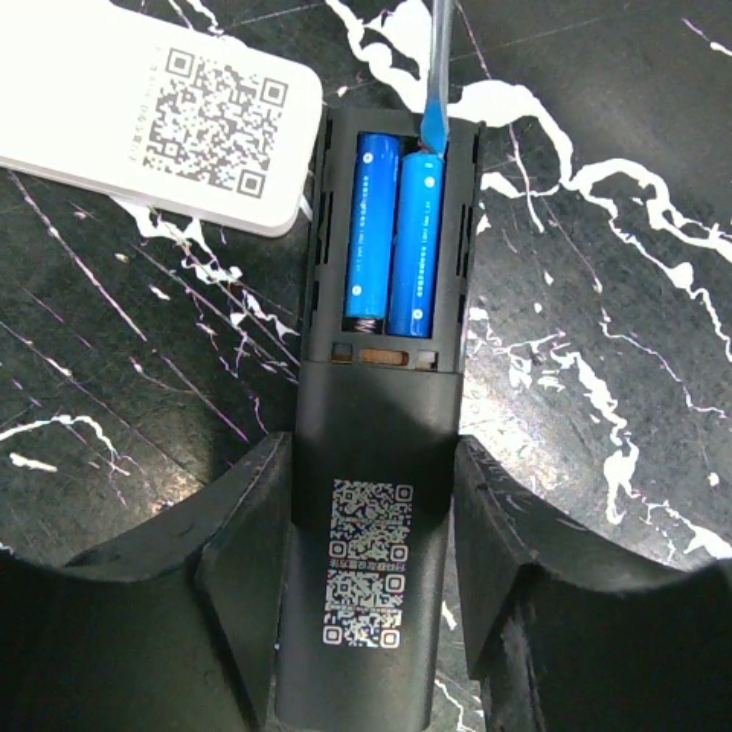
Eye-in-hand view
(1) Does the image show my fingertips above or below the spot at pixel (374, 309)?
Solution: Below.
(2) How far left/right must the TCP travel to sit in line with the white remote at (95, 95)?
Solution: 59 mm to the left.
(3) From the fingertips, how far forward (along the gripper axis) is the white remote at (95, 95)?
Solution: Approx. 44 mm.
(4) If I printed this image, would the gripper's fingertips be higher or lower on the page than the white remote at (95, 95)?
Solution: Lower.
